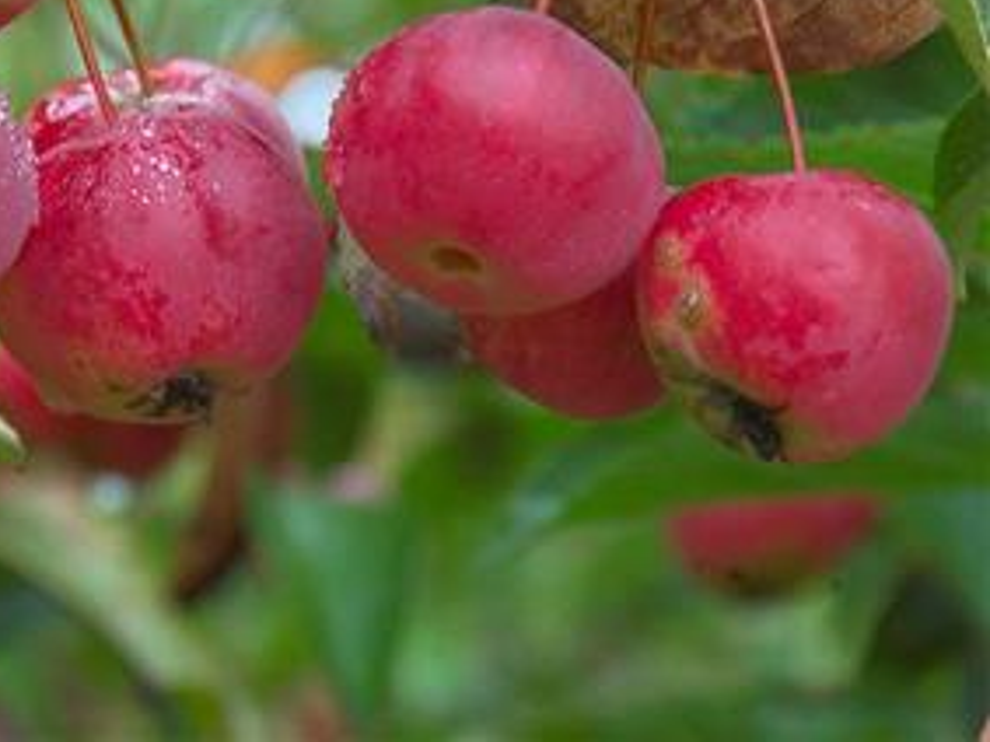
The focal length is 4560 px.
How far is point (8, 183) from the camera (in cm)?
40.8
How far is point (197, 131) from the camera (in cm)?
42.9
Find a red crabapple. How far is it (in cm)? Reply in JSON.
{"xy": [162, 264], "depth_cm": 41.9}
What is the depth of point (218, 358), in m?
0.42
